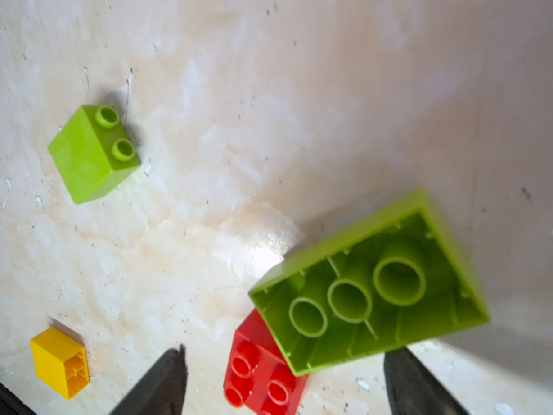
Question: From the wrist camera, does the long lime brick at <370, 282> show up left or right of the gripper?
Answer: right

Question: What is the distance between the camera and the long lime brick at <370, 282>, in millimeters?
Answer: 86 mm

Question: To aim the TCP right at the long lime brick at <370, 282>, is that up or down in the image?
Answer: up

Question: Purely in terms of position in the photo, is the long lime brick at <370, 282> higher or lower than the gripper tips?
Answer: higher

